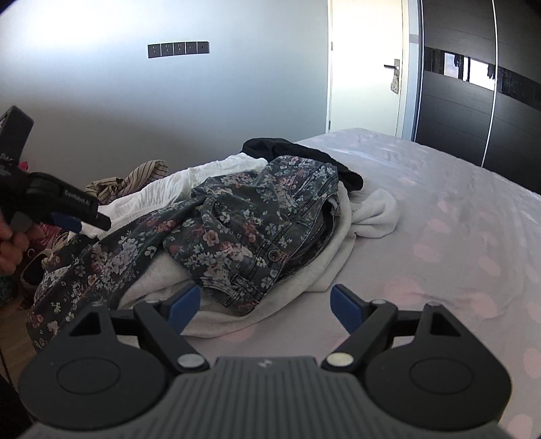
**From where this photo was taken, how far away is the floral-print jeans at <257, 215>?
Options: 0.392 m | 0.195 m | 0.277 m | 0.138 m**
0.392 m

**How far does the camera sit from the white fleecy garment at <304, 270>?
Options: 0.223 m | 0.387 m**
0.387 m

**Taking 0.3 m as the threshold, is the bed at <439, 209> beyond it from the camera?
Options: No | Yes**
Yes

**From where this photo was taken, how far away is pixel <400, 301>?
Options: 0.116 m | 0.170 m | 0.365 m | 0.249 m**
0.365 m

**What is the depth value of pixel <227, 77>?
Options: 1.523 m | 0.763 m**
1.523 m

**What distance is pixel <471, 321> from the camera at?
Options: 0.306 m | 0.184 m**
0.306 m

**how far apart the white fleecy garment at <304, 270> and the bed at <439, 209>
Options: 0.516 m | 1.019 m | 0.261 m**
0.516 m

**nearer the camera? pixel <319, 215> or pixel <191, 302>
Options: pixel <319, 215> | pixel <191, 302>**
pixel <191, 302>

